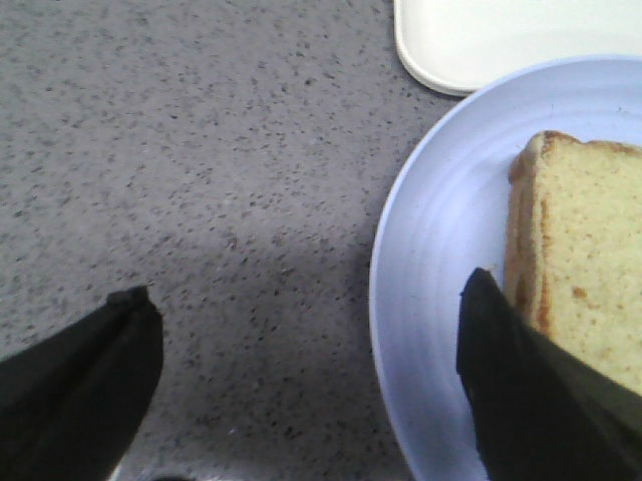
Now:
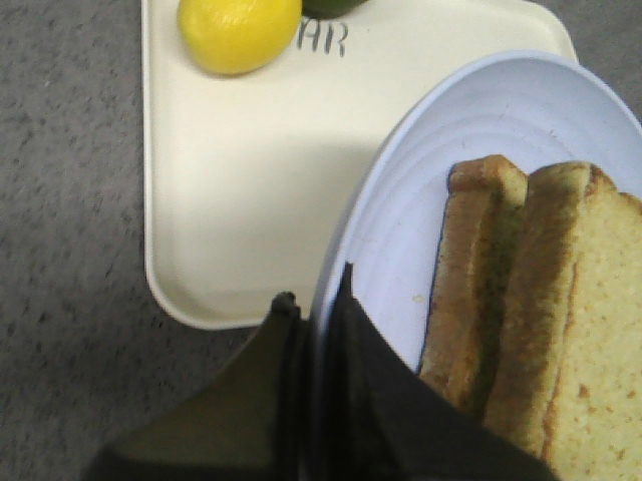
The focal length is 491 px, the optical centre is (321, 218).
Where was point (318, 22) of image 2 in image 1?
out of view
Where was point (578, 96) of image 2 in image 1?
out of view
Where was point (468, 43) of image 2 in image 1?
out of view
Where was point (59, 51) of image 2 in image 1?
out of view
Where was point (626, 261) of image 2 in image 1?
moved
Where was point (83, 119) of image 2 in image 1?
out of view
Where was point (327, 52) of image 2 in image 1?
out of view
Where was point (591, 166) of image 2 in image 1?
moved
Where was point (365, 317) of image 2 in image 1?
on the gripper
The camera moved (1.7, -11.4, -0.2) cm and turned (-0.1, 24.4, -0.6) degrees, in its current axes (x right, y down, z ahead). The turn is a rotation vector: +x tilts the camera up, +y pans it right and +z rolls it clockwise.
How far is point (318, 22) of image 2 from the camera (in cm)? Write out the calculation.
Same point in image 1: out of view, so can't triangulate
Estimated depth ≈ 35.9 cm
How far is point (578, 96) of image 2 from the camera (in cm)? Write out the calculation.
Same point in image 1: out of view, so can't triangulate
Estimated depth ≈ 19.9 cm
